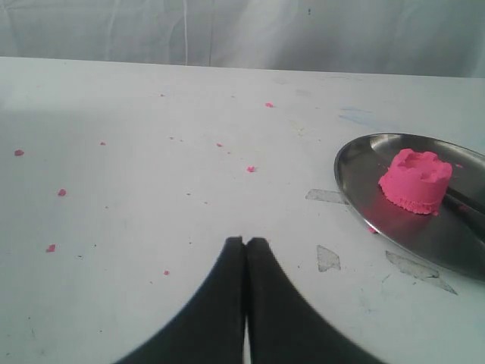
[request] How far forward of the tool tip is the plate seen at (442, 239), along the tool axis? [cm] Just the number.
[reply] 23.0
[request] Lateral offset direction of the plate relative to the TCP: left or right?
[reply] right
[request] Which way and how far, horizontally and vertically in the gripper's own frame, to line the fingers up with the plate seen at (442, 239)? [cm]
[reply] right 20.1; down 13.2
